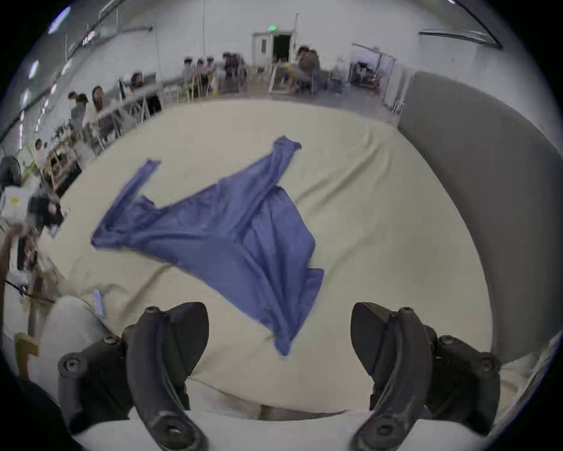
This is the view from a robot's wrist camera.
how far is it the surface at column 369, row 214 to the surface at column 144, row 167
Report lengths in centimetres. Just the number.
87.9
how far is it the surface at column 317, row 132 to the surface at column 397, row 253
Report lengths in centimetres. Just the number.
65.7
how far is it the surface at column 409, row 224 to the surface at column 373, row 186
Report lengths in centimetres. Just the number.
16.6
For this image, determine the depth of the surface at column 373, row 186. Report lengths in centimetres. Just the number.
48.1
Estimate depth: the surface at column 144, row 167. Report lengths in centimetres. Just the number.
57.2
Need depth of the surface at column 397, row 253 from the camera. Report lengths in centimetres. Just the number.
33.1
